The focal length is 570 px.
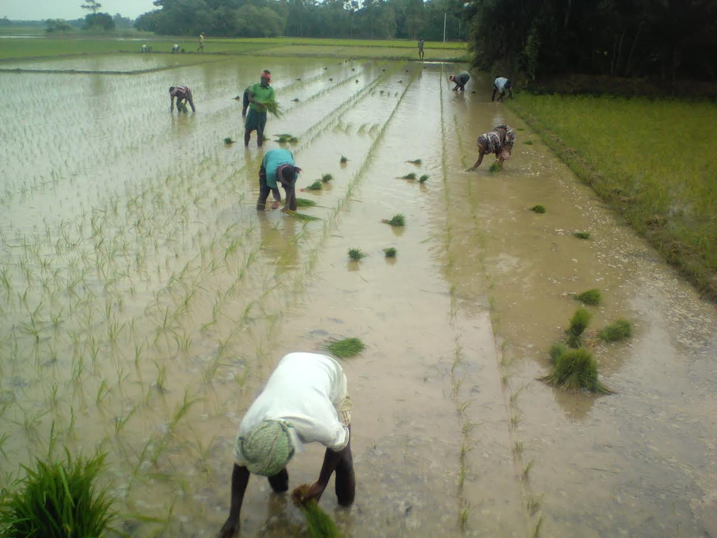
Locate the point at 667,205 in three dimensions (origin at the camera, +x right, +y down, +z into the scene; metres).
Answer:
(3.61, -0.74, 6.70)

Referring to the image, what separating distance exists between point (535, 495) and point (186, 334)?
94.6 inches

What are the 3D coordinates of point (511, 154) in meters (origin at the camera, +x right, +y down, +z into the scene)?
(2.61, -1.95, 9.80)

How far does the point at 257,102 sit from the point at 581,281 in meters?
5.67

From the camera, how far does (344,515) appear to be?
2541mm

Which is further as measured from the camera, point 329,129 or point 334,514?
point 329,129

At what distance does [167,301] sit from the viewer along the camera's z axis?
4.31m

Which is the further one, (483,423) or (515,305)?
(515,305)

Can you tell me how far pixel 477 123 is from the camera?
12.7 meters

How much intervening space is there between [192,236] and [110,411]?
8.99 feet

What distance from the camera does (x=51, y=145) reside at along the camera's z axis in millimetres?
9211

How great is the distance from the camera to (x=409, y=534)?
2.46 metres

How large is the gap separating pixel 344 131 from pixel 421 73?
45.1 ft

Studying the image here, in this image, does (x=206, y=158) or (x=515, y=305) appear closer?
(x=515, y=305)

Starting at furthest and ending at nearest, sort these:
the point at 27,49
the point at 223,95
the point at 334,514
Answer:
the point at 27,49, the point at 223,95, the point at 334,514

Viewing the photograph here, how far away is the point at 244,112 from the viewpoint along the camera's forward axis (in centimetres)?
940

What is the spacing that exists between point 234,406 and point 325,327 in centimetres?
105

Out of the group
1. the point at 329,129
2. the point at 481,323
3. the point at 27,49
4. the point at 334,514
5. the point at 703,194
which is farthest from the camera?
the point at 27,49

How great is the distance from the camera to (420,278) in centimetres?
493

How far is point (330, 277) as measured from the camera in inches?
193

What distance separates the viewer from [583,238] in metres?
6.02

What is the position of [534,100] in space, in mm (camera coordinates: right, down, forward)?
(4736, -4538, 15422)

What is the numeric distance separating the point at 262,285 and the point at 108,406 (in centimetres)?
179
